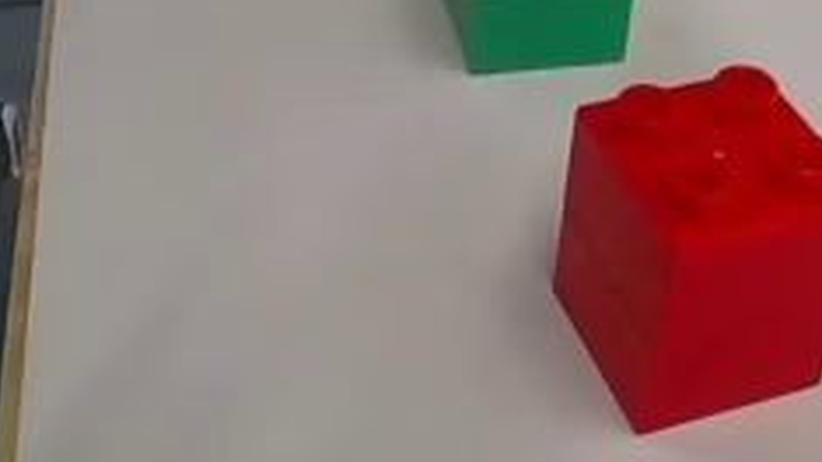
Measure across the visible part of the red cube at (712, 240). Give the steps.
Actual span ≈ 4.6 cm
Edges: (670, 88), (758, 401)
Span in the image = sqrt((758 - 670)^2 + (401 - 88)^2) = 325 px
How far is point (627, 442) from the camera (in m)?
0.191
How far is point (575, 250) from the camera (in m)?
0.203
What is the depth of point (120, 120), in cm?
24.4
